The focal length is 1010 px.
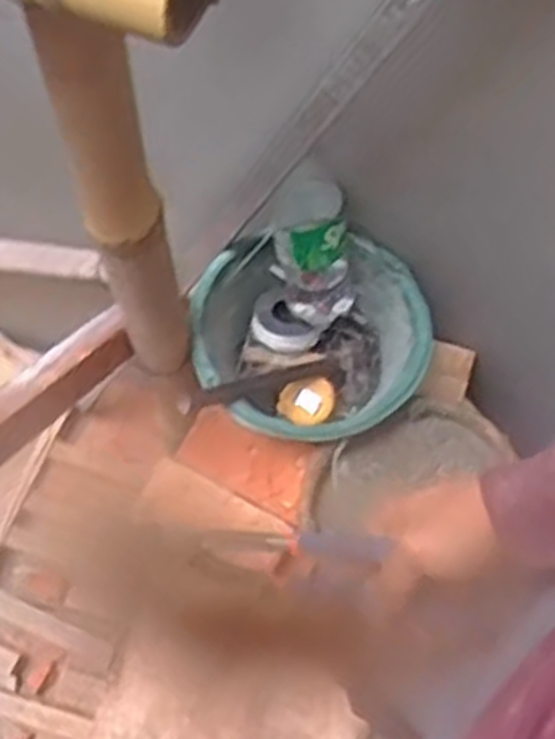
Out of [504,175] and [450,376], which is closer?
[504,175]

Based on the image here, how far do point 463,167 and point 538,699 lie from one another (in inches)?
26.60

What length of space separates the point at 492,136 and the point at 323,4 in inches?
10.17

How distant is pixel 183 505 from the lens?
1256 mm

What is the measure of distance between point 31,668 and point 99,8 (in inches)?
58.61

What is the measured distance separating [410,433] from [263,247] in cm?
28.0

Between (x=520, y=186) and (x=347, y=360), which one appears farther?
(x=347, y=360)

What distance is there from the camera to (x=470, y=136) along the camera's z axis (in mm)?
1014

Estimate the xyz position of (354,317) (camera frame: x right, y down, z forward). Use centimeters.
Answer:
(9.8, -6.7, 127.6)

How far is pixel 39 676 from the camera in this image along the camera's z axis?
1783 mm

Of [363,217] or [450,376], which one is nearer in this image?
[363,217]

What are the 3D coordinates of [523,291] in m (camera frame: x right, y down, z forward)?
(0.294, -0.094, 1.198)

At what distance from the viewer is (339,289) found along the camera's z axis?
122.6 centimetres

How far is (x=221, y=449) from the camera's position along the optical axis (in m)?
1.254

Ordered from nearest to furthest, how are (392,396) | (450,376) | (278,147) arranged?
(278,147)
(392,396)
(450,376)

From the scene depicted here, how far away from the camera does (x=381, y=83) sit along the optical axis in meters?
0.963

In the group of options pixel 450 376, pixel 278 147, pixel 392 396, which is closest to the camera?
pixel 278 147

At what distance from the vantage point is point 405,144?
1.038 metres

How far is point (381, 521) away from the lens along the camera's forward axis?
1.912 feet

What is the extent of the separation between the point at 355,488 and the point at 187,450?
0.727 feet

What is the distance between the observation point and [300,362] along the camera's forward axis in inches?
48.22

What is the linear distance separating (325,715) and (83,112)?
814 millimetres

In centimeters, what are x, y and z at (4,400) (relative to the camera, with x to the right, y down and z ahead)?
(-25.0, 2.8, 93.6)
